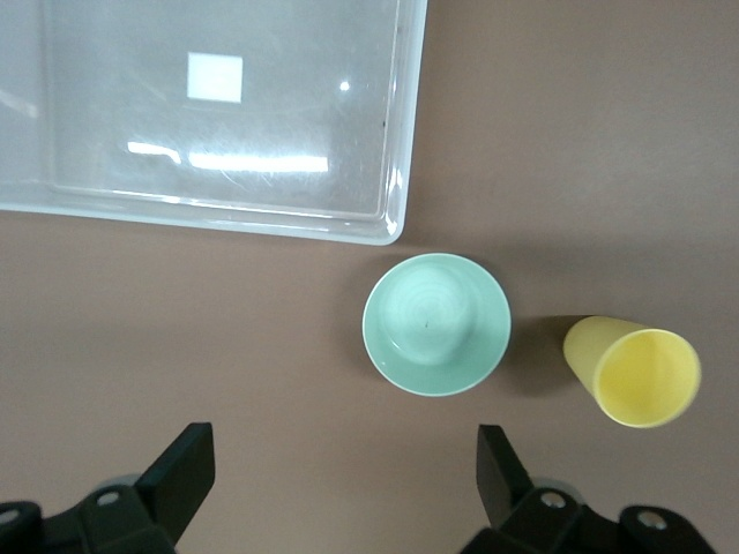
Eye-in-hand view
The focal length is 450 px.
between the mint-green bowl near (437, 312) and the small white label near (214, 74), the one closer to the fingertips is the mint-green bowl.
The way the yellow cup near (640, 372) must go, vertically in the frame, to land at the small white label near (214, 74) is up.
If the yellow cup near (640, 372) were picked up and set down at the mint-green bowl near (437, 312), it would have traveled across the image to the left.
